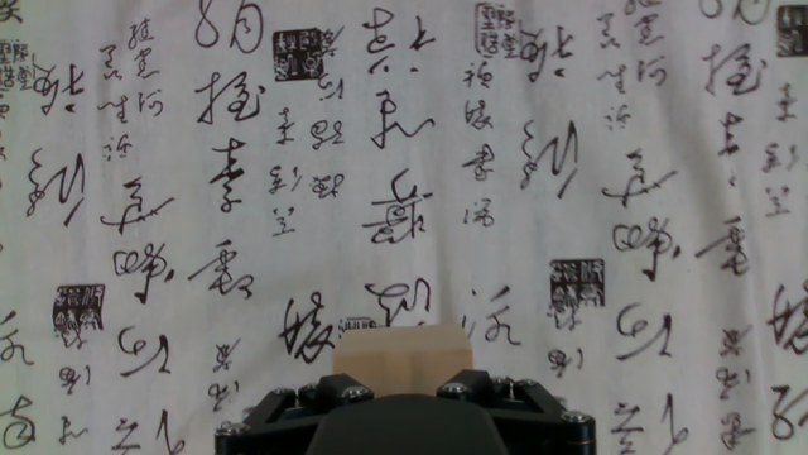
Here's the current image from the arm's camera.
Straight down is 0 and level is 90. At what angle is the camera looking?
3 deg
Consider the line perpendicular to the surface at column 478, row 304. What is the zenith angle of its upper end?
0 deg
